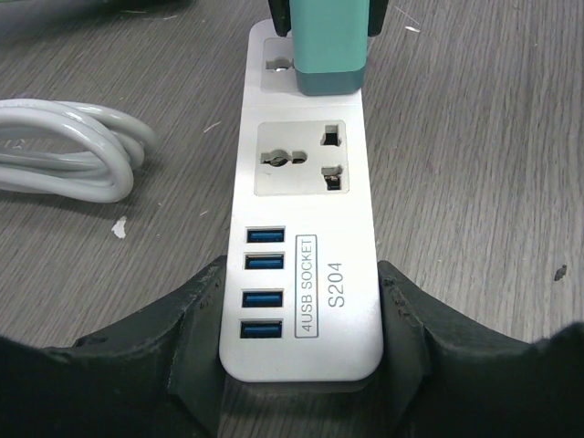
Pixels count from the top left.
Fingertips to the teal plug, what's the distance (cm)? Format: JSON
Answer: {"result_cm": 8.7}
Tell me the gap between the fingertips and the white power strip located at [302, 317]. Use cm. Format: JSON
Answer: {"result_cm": 3.3}
